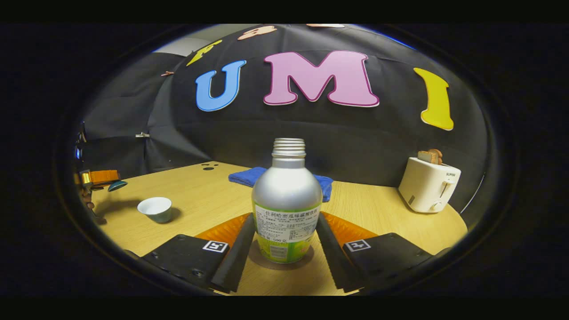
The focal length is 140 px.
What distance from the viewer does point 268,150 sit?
547 mm

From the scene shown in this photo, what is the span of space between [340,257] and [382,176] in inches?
19.50

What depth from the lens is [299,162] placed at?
11.3 centimetres

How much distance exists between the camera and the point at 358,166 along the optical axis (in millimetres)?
446

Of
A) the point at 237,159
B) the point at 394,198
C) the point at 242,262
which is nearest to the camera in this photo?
the point at 242,262

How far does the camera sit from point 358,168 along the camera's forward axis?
45.0cm

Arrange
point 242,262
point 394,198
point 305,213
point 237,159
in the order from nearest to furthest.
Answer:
point 242,262, point 305,213, point 394,198, point 237,159

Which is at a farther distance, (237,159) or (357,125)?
(237,159)

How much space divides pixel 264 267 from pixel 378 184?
0.51 metres

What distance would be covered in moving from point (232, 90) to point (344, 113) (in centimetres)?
41.1

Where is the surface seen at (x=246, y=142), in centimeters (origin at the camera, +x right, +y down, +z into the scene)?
(-16.0, -13.4, 53.8)

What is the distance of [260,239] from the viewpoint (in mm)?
126

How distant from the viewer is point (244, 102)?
1.390 ft

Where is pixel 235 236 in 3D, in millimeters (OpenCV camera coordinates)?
(-40, 61, 92)

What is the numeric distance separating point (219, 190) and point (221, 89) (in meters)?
0.41

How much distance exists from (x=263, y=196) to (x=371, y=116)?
17.69 inches

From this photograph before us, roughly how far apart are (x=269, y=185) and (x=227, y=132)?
20.19 inches

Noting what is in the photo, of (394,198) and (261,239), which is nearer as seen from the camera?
(261,239)

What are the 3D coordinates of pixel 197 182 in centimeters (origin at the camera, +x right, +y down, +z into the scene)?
(-31.0, 4.6, 40.0)

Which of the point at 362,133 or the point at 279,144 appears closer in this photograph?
the point at 279,144

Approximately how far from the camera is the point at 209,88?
1.126ft

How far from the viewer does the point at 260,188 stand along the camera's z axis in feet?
0.36

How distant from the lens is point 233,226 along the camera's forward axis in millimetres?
110
